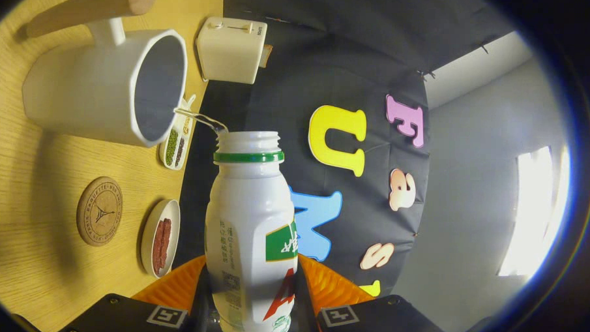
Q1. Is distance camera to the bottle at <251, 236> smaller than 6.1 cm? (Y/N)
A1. N.

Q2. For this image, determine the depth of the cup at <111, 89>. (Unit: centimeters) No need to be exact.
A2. Roughly 6 cm.

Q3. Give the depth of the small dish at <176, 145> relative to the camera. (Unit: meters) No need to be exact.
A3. Estimated at 0.39 m.

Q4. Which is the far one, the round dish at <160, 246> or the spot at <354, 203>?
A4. The spot at <354, 203>, it's more distant.

